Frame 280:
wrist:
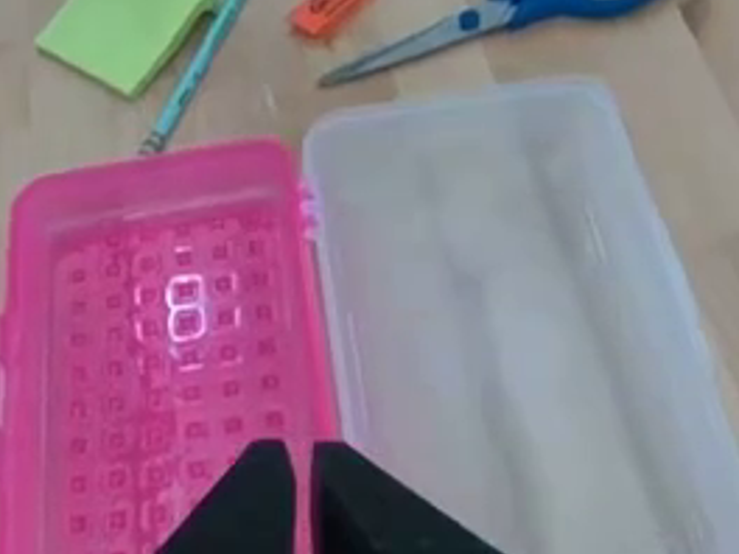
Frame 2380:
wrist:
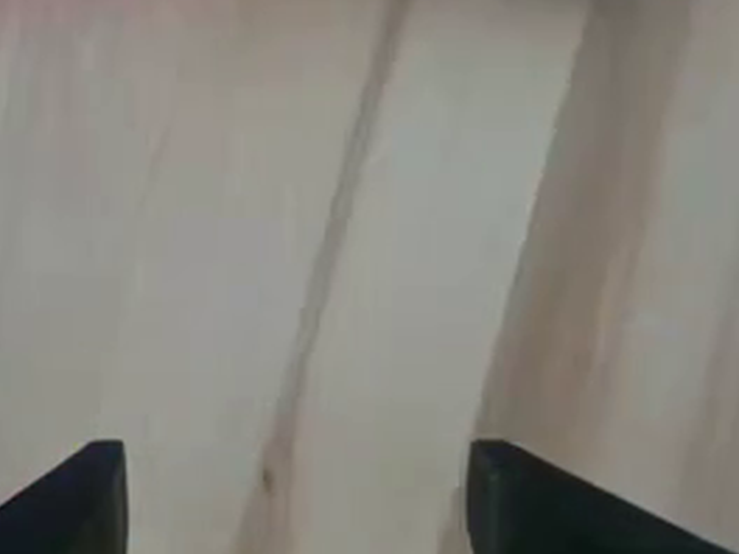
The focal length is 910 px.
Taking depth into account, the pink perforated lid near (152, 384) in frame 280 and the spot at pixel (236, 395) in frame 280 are 4 cm apart.
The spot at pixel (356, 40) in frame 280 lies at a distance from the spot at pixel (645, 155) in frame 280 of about 15 cm.
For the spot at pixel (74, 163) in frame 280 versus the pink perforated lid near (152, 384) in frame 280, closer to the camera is the pink perforated lid near (152, 384) in frame 280.
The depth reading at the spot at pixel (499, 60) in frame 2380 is 23 cm.
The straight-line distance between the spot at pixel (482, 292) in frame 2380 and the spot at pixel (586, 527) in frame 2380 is 14 cm.
